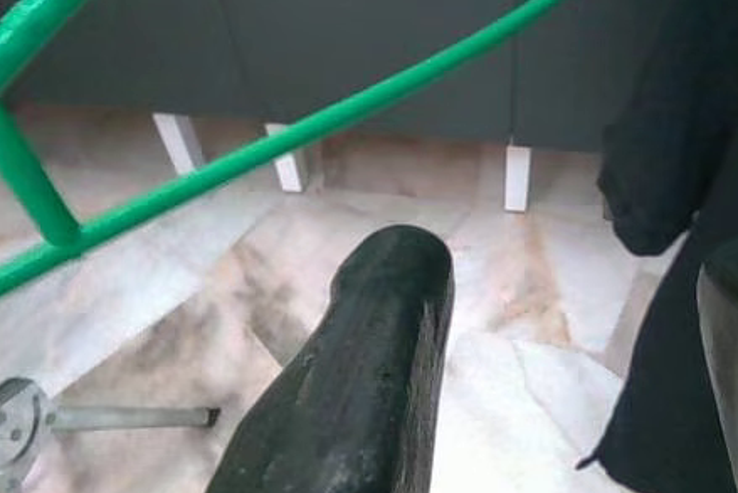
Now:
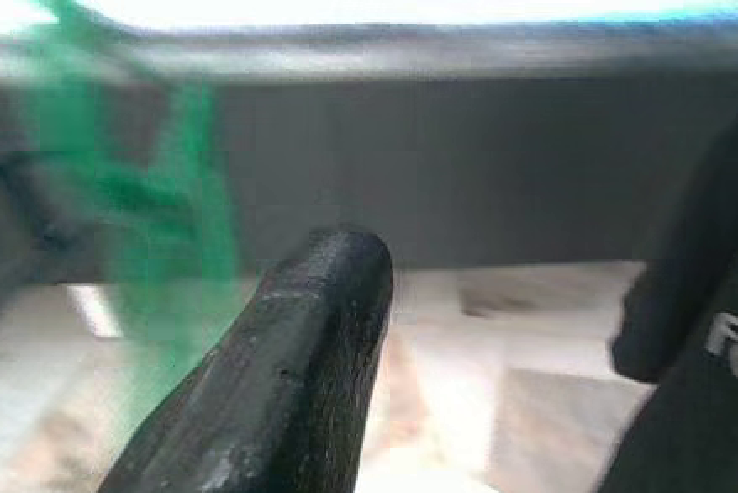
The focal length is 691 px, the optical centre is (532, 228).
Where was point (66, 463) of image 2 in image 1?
[249, 281]
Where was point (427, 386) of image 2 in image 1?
[561, 274]
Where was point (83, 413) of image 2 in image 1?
[263, 244]
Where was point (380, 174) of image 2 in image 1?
[549, 46]
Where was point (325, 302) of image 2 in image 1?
on the gripper
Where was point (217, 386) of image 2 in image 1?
on the gripper
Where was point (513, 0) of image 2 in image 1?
out of view
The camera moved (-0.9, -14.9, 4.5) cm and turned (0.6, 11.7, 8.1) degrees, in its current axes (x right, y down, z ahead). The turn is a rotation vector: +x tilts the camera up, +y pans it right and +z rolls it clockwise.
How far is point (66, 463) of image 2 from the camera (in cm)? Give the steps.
Match in image 1: (249, 281)
Lens distortion: small
With the camera's turn undone = (249, 281) rotated by (-0.6, -11.7, -8.1) degrees = (79, 349)
Disparity in y = 349 - 463 = -114 px
Pixels from centre = 349 - 228 = 121 px
Depth = (focal length · move down - pixels from centre · move ahead) / disparity = (691 · (-14.9) - 121 · 4.5) / (-114) = (-10295.9 - 544.5) / (-114) = -10840.4 / (-114) = 95.1 cm
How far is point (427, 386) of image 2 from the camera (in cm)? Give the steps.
Match in image 1: (561, 274)
Lens distortion: small
With the camera's turn undone = (561, 274) rotated by (-0.6, -11.7, -8.1) degrees = (426, 287)
Disparity in y = 287 - 386 = -99 px
Pixels from centre = 287 - 228 = 59 px
Depth = (focal length · move down - pixels from centre · move ahead) / disparity = (691 · (-14.9) - 59 · 4.5) / (-99) = (-10295.9 - 265.5) / (-99) = -10561.4 / (-99) = 106.7 cm
